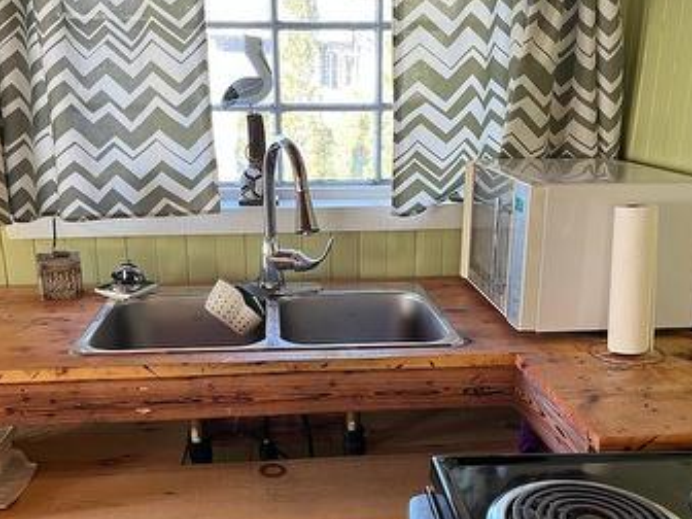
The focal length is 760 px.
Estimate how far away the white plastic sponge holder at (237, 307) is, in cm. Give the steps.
Opposite edges: (210, 290), (260, 325)
Physical size ≈ 15.0 cm
Size in the image = √((260 − 210)² + (325 − 290)²) = 61 px
Distance from the camera = focal length × physical size / size in the image = 760 × 15.0 / 61 = 186.9 cm
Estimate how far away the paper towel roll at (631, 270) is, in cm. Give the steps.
Opposite edges: (634, 204), (629, 356)
Physical size ≈ 28.5 cm
Size in the image = √((634 − 629)² + (356 − 204)²) = 152 px
Distance from the camera = focal length × physical size / size in the image = 760 × 28.5 / 152 = 142.5 cm
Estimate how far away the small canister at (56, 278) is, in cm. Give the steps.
Opposite edges: (59, 250), (59, 300)
Physical size ≈ 12.3 cm
Size in the image = 300 − 250 = 50 px
Distance from the camera = focal length × physical size / size in the image = 760 × 12.3 / 50 = 187.0 cm
